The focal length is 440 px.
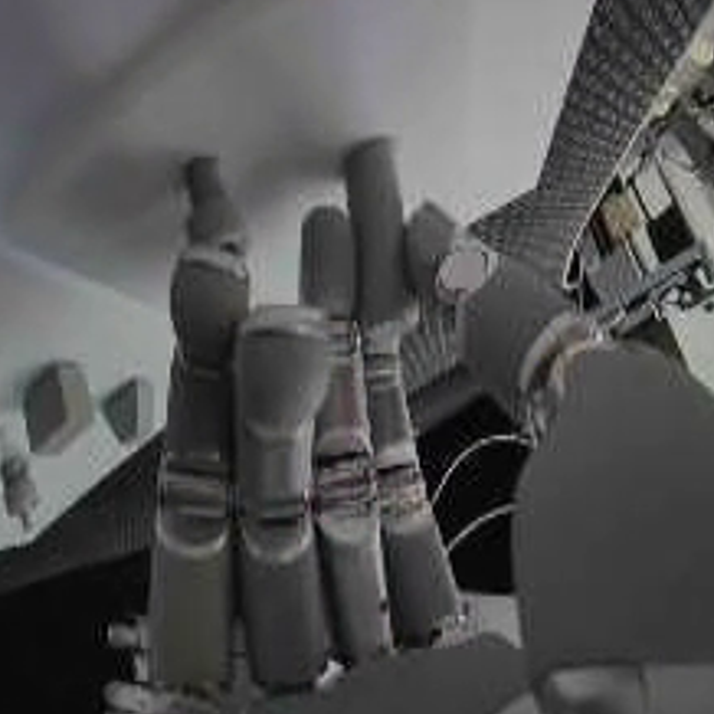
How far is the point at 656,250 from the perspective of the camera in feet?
4.13

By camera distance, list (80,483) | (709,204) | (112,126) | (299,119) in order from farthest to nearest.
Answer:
(709,204) > (80,483) > (299,119) > (112,126)

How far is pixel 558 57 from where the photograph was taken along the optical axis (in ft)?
0.44

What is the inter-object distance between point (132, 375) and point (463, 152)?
147 mm

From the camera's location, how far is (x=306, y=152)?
0.12 metres

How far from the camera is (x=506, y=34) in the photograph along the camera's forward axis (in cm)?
11.3

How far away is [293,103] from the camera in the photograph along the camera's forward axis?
0.10 metres

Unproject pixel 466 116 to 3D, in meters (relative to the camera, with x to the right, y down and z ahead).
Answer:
(0.035, -0.068, 0.142)

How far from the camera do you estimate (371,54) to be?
0.334ft

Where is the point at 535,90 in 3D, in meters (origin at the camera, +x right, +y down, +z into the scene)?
(0.063, -0.082, 0.145)

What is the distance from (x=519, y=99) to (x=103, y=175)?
136 millimetres

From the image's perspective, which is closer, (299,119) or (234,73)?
(234,73)

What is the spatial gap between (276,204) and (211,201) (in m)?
0.04

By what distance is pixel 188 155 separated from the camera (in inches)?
4.05

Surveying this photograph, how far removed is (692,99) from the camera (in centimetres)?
175.0

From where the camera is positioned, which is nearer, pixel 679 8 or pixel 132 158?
pixel 132 158

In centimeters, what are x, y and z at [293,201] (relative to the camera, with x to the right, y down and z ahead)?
(-2.1, -3.9, 13.8)

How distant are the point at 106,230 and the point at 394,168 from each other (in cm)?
8.1

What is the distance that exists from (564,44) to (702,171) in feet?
8.00

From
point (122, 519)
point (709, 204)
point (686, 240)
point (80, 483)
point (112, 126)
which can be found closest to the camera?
point (112, 126)

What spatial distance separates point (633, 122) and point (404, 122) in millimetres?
174

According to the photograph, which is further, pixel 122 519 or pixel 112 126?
pixel 122 519

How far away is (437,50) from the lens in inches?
4.31
